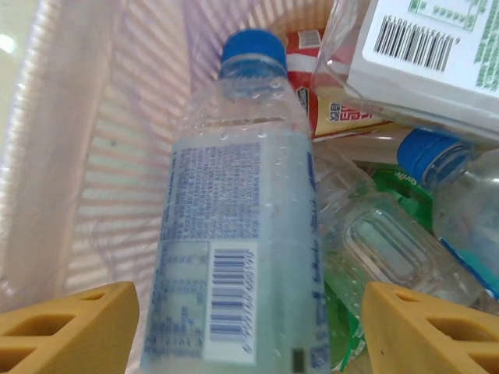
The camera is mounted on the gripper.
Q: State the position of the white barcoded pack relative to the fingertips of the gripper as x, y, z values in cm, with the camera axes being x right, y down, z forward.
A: (7.0, -8.5, 2.0)
